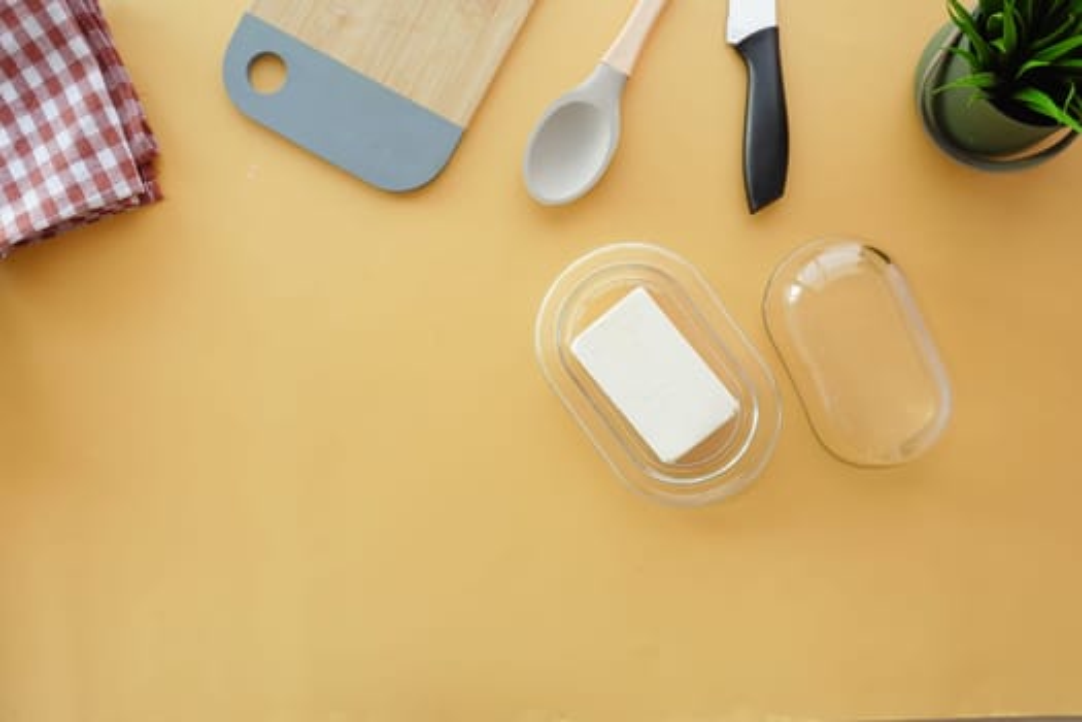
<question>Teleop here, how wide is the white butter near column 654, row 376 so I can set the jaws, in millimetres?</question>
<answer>About 61 millimetres, judging by the image.</answer>
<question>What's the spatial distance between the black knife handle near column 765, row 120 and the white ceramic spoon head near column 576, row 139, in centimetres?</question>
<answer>~12.1 centimetres</answer>
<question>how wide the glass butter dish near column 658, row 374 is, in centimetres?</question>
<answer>Around 12.1 centimetres across.</answer>
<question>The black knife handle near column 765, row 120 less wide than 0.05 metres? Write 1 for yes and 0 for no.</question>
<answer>1</answer>
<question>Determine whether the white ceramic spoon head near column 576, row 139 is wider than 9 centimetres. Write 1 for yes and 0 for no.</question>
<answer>0</answer>
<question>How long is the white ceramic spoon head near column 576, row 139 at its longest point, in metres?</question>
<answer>My estimate is 0.097 metres.</answer>
